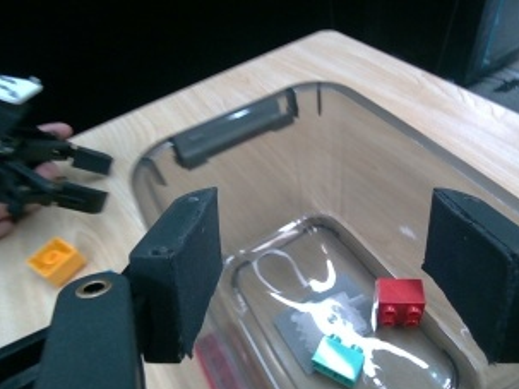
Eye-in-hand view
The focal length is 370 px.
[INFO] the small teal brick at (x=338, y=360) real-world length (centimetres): 3
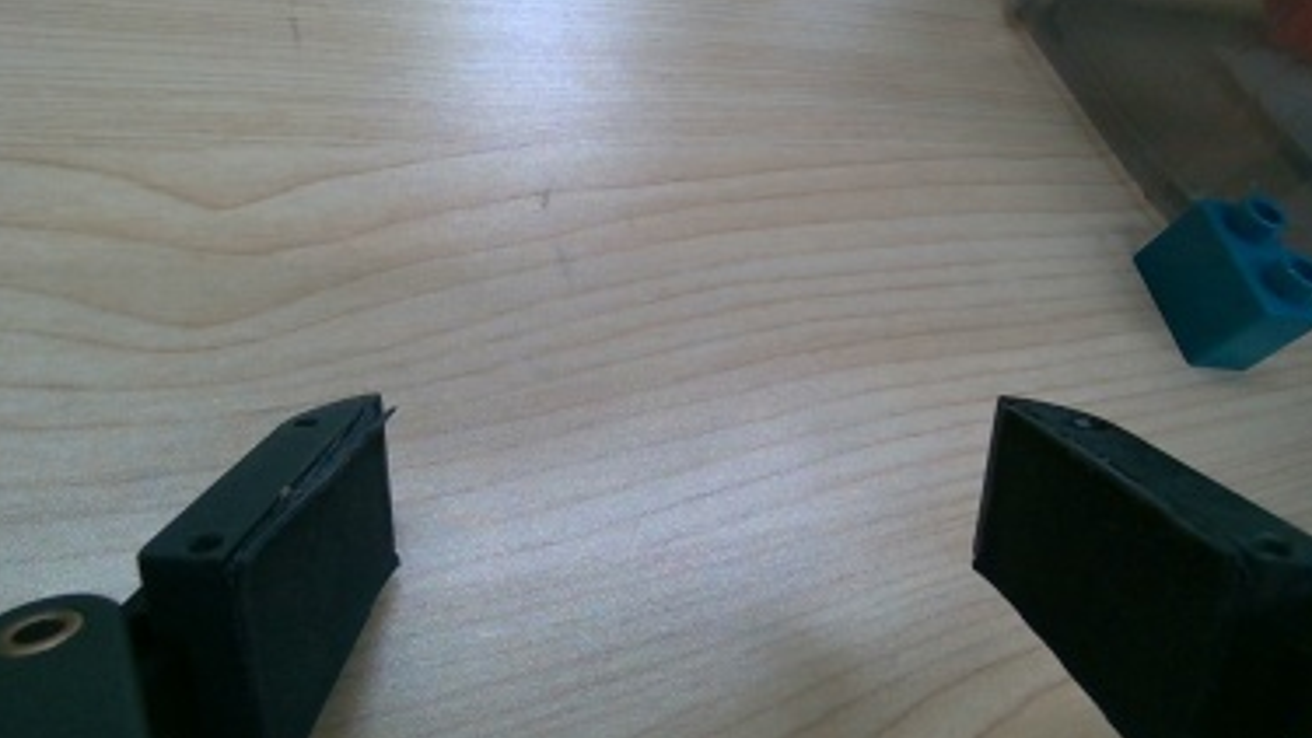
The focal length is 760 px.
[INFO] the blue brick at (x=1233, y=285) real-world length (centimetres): 3
